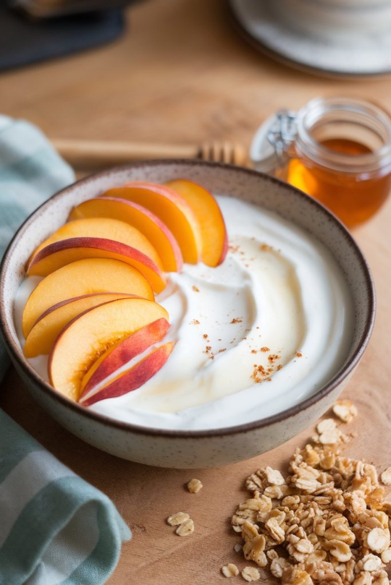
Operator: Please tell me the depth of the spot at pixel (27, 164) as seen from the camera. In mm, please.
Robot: It's roughly 545 mm from the lens.
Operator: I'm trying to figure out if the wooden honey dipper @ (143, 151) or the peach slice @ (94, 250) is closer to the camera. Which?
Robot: It's the peach slice.
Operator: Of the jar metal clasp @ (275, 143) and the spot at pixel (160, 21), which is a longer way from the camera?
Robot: Farther: the spot at pixel (160, 21)
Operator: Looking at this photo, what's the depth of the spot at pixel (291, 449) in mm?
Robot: It's about 462 mm away.
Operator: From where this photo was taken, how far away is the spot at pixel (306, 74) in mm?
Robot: 665 mm, roughly.
